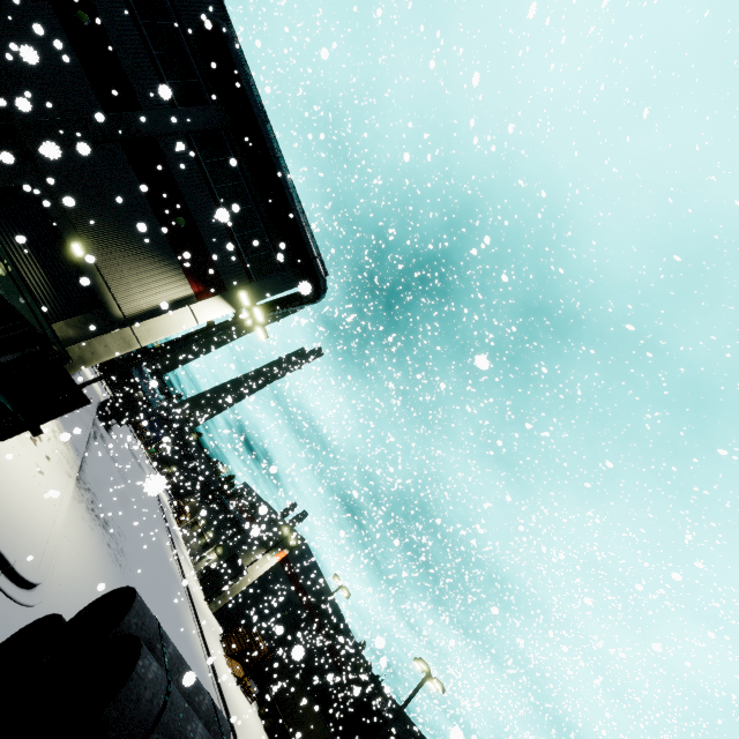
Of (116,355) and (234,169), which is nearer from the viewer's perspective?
(116,355)

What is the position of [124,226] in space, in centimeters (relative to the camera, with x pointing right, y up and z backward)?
(-1038, 603, -1562)

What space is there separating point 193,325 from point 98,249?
14.9 feet

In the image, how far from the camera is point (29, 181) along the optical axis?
547 inches

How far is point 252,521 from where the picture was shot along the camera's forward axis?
49.3 m

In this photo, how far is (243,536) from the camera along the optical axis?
46.9 metres

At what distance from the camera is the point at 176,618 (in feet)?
72.9

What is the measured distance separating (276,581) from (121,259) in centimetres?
3696

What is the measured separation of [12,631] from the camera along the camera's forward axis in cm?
771

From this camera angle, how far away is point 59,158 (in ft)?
47.1

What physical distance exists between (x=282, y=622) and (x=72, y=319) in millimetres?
39658

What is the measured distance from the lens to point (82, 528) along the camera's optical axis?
15.3 meters

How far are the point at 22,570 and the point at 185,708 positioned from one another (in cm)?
836

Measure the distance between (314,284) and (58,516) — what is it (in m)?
14.1

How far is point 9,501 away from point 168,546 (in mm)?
30165

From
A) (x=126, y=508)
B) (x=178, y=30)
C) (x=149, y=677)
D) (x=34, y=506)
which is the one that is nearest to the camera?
(x=149, y=677)

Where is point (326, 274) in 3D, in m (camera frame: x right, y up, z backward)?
(-2.45, 5.38, -20.88)

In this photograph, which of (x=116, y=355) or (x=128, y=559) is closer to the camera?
(x=116, y=355)

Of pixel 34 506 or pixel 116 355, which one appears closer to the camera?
pixel 34 506

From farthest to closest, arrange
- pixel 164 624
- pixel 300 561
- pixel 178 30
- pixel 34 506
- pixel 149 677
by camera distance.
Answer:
1. pixel 300 561
2. pixel 164 624
3. pixel 178 30
4. pixel 34 506
5. pixel 149 677

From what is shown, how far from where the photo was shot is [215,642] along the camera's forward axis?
94.1 ft

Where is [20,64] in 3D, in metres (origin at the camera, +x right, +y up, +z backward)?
(-12.91, 11.29, -13.66)

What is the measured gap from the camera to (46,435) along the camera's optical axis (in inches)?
656
